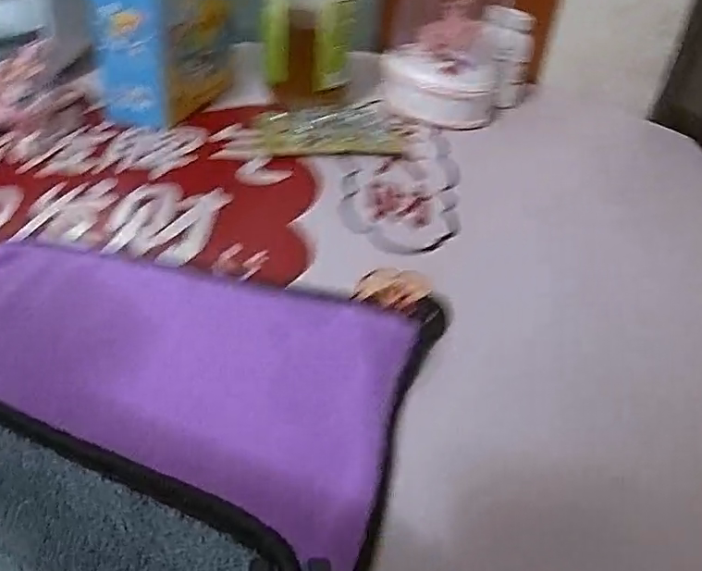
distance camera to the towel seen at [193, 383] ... 0.258 meters
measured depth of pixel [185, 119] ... 0.457 meters
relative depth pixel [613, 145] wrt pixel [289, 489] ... 0.318 meters
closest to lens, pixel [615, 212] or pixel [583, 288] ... pixel [583, 288]
